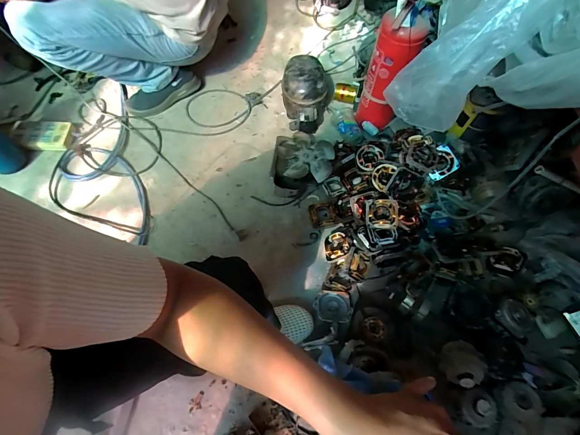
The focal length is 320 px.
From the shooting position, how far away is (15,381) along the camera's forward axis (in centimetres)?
20.5

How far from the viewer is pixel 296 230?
93.8cm

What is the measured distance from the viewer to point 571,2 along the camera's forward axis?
1.260ft

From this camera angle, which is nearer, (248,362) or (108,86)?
(248,362)

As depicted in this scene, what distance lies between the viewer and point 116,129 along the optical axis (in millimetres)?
1064

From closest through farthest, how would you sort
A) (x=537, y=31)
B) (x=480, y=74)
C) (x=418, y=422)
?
(x=418, y=422)
(x=537, y=31)
(x=480, y=74)

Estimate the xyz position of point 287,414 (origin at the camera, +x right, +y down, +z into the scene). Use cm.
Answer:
(-0.5, 46.0, 74.2)

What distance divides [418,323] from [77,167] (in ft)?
3.558

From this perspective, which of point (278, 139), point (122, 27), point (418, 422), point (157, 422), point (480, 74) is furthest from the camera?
point (278, 139)

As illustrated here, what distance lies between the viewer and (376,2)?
129.5 centimetres

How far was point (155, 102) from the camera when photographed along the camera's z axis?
1.115 metres

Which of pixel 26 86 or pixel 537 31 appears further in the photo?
pixel 26 86

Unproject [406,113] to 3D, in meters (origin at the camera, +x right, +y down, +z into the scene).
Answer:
(0.205, -0.183, 0.557)

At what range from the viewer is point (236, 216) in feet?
3.156

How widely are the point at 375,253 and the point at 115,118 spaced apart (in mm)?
953

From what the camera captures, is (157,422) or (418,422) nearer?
(418,422)

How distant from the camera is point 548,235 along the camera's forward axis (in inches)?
34.48

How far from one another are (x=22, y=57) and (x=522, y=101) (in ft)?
4.799

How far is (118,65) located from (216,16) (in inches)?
13.10

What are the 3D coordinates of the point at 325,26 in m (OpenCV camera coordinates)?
(0.152, -0.824, 1.373)

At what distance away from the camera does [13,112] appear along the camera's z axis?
42.79 inches

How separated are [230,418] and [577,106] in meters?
0.840

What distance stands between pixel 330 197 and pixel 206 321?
71.6cm
